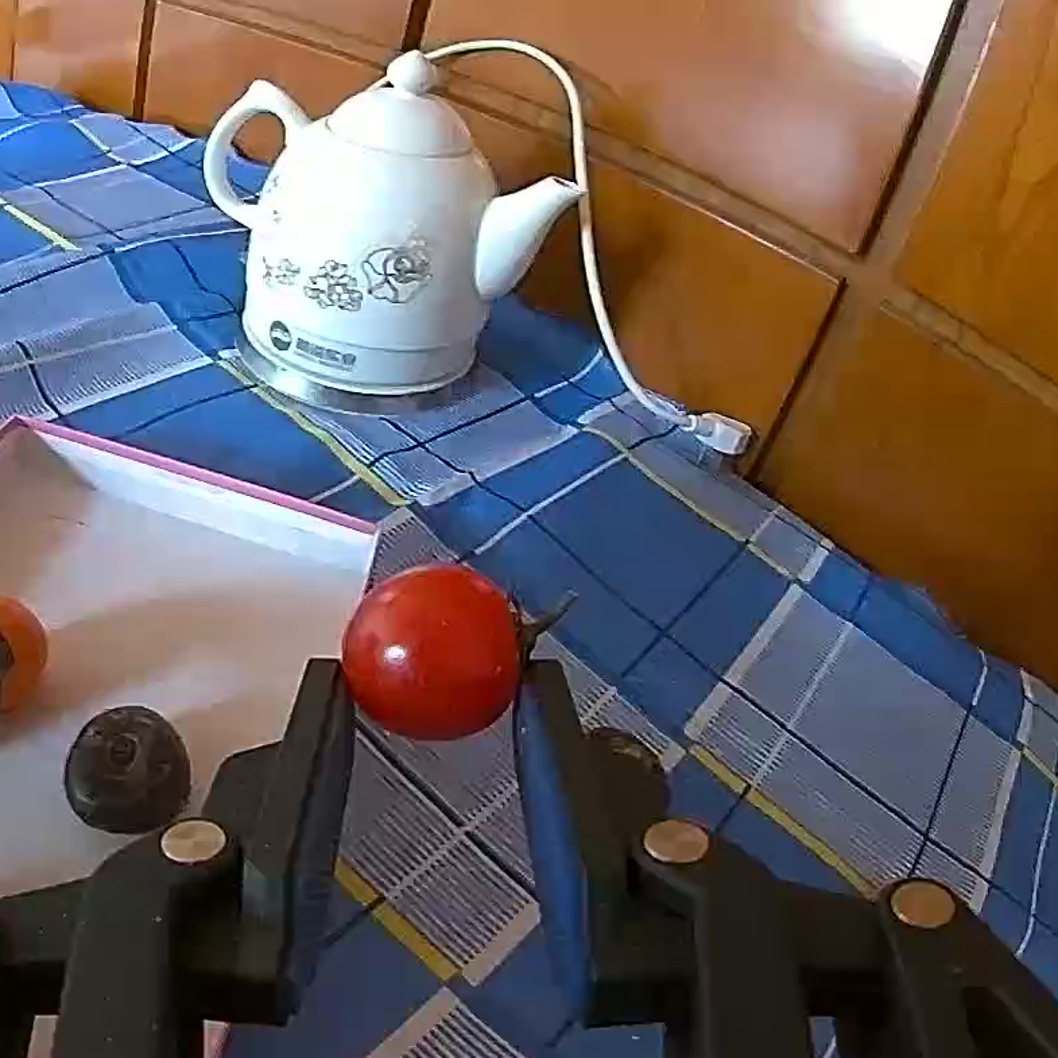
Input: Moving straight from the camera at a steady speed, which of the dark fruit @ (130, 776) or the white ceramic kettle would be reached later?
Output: the white ceramic kettle
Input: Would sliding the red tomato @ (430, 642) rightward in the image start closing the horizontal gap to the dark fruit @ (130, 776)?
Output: no
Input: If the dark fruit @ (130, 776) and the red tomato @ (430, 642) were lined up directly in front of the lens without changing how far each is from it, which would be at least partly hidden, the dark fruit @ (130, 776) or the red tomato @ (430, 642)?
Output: the dark fruit
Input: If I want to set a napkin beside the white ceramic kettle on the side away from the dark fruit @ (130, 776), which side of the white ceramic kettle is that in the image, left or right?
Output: right
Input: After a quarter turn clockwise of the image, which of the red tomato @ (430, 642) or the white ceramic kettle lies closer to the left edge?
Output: the red tomato
